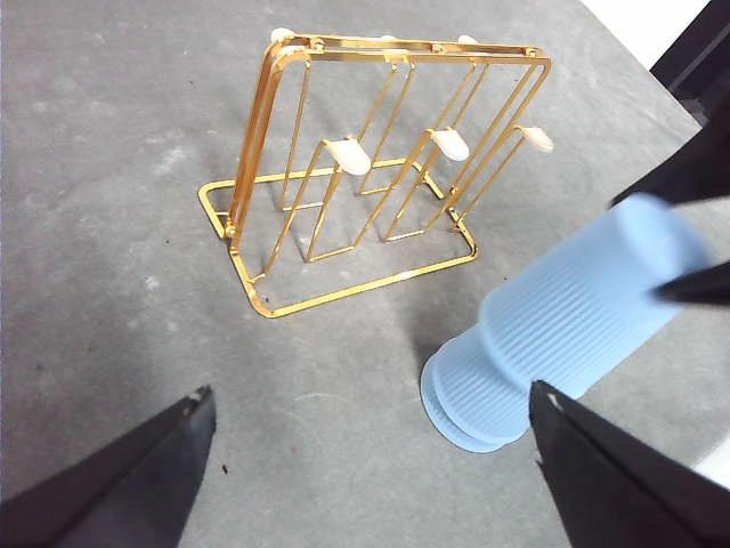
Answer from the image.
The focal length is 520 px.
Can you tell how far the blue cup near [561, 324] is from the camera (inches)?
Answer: 10.5 inches
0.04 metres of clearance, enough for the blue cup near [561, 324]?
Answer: no
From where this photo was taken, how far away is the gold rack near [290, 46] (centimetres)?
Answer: 28.3 centimetres
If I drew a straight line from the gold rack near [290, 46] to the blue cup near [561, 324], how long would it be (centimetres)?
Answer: 20.7 centimetres
